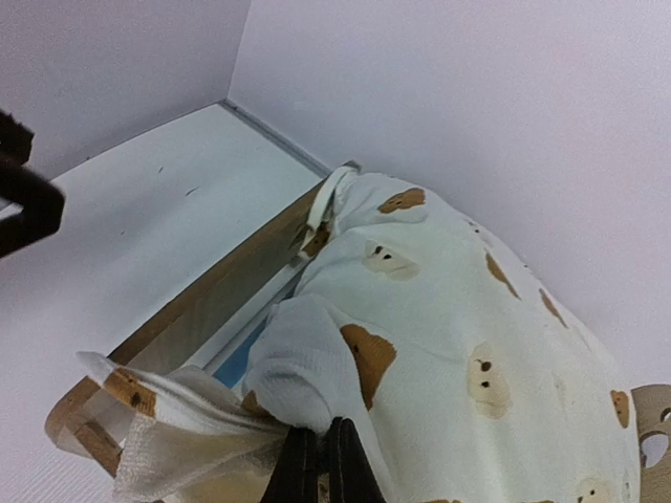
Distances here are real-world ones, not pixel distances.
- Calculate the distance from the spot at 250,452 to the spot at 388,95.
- 50.8 cm
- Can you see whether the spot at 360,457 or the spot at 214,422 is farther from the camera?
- The spot at 214,422
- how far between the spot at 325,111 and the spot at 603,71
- 42.7 cm
